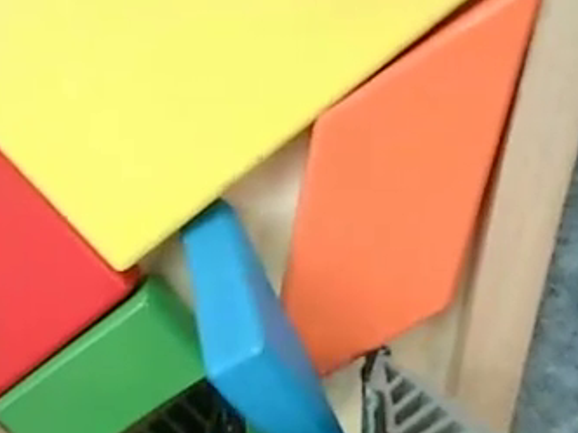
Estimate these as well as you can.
[request] Is the square wooden tray at [538, 200] nearer than 50 mm to the camera or not?
[reply] Nope
[request] Estimate how far from the lens the point at [498, 136] is.
[reply] 110 mm
[request] Find the distance between the point at [216, 133] and the camera.
[reply] 111 mm
[request] i need the depth for the point at [82, 183]
[reply] 114 mm
[request] does the point at [423, 32] exceed 43 mm in distance from the camera
[reply] Yep
